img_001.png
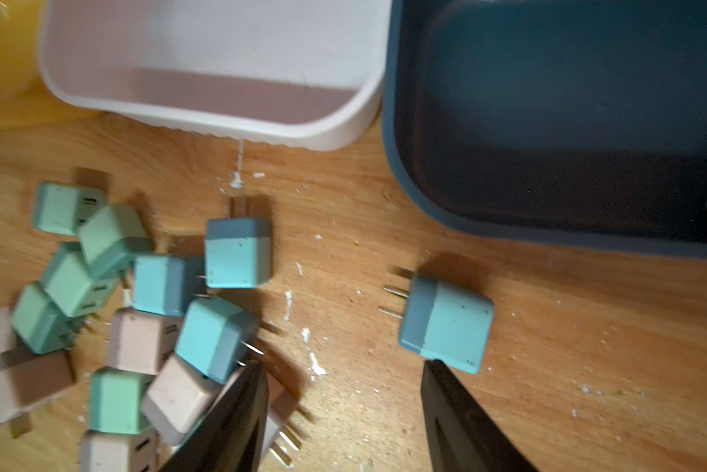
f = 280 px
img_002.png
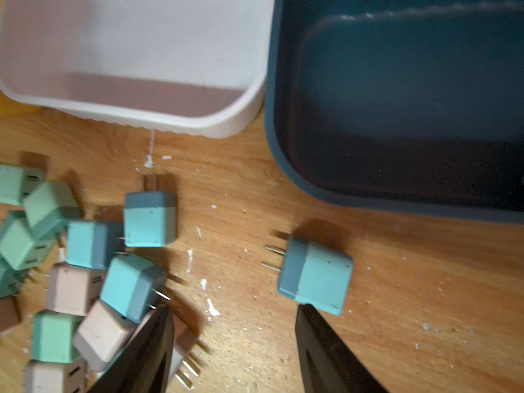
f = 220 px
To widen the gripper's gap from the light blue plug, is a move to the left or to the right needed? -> right
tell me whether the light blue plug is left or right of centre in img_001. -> left
